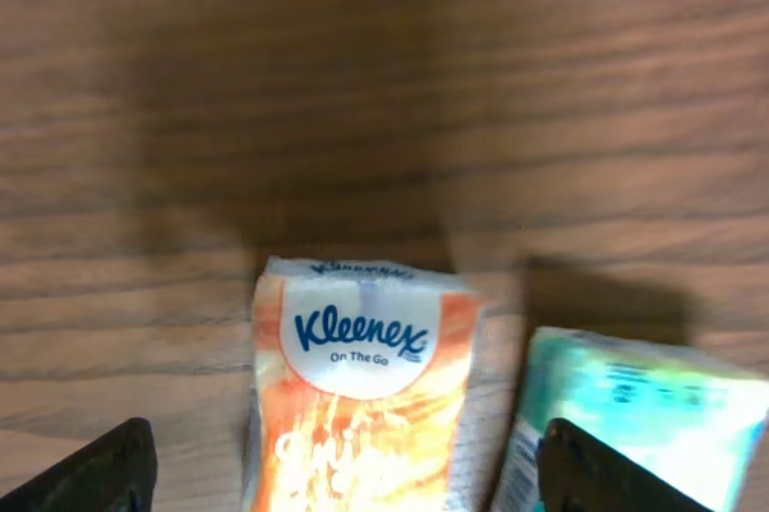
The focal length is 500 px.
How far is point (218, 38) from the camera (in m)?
0.12
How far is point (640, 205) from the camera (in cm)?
13.7
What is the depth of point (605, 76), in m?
0.13
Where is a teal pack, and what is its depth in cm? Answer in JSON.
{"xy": [667, 403], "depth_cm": 11.3}
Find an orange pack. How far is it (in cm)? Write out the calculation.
Pixel: (363, 324)
Edge pixels: (258, 401), (458, 413)
Size in the image = sqrt((458 - 258)^2 + (413 - 401)^2) = 200 px
Actual size: about 4.6 cm
Distance from the camera = focal length * actual size / size in the image = 500 * 4.6 / 200 = 11.5 cm
